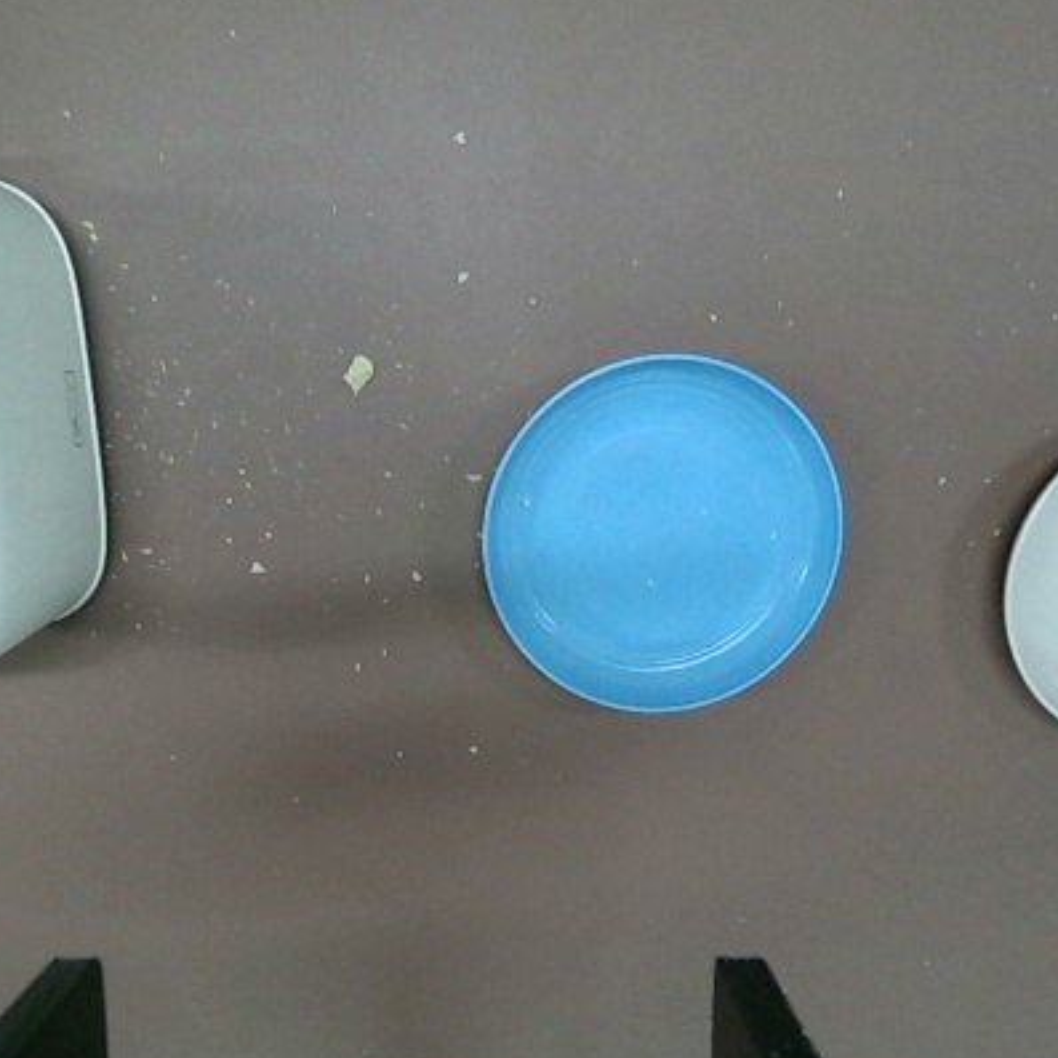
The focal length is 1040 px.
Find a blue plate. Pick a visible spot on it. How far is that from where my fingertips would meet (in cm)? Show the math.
Where the fingertips would meet: at (412, 980), depth ≈ 16.4 cm
Blue plate: at (662, 539), depth ≈ 58.5 cm
Forward = object depth - fingertip depth = 58.5 - 16.4 = 42.1 cm
Right of the fingertips ≈ 11.5 cm
Down from the fingertips ≈ -9.1 cm
Straight-line distance = sqrt(forward^2 + right^2 + down^2) = sqrt(42.1^2 + 11.5^2 + (-9.1)^2) = 44.6 cm
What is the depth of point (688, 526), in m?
0.584
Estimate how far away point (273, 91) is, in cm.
52.7
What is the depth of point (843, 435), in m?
0.581
